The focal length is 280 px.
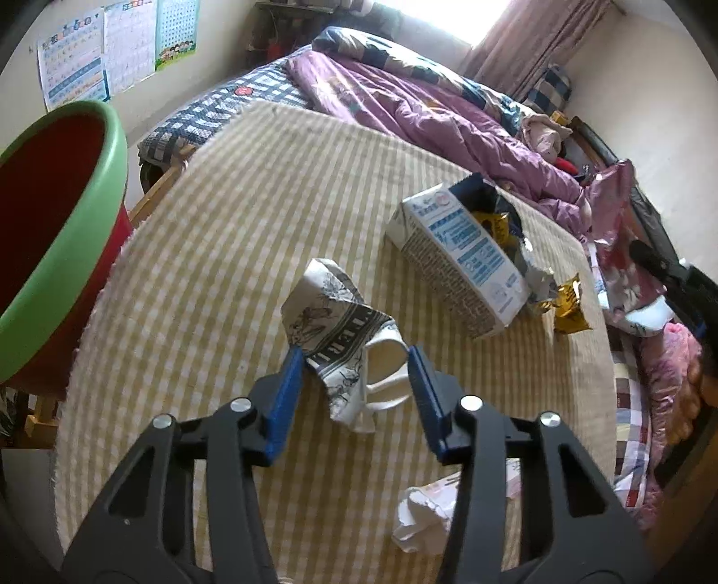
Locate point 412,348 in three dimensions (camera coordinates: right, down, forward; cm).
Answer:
(2.3, 2.8, 11.2)

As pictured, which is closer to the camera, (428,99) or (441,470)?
(441,470)

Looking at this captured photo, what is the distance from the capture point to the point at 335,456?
0.125 meters

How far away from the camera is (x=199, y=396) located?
11.7cm

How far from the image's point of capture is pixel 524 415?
0.564 feet

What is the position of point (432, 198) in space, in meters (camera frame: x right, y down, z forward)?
(0.054, -0.060, 0.189)

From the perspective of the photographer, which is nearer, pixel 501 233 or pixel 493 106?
pixel 501 233

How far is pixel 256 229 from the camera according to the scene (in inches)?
6.93

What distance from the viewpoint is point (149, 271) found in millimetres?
133

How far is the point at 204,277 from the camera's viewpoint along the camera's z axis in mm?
148

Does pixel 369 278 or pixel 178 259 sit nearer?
pixel 178 259

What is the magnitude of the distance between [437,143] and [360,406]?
945mm

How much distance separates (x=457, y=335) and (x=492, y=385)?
48 millimetres

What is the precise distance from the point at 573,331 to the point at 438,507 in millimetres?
223

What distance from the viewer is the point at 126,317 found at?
117mm

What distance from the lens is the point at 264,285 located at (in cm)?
15.9

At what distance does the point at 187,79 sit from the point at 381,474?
2.291 meters

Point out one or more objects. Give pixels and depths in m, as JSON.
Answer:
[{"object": "crushed printed paper cup", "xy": [340, 332], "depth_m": 0.131}, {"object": "checked tablecloth", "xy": [223, 224], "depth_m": 0.168}, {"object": "blue snack bag", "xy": [483, 197], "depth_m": 0.210}, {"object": "yellow wrapper", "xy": [566, 305], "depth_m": 0.216}]
